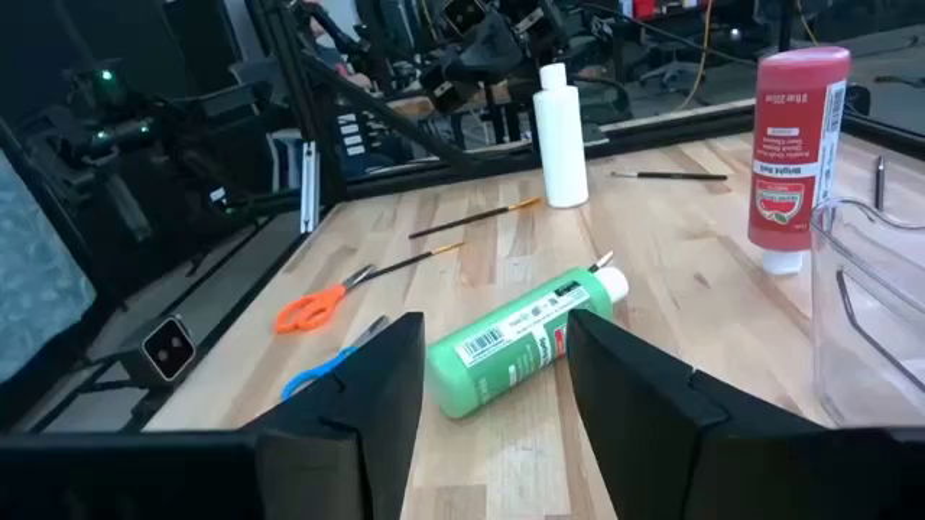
Input: Should the camera swing right or left to carry the pink-red bottle at pixel (x=794, y=152) away from the centre of the view? Format: JSON
Output: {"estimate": "left"}
Input: Is the pink-red bottle at pixel (x=794, y=152) closer to the image's right edge than to its left edge? Format: JSON
Output: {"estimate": "yes"}
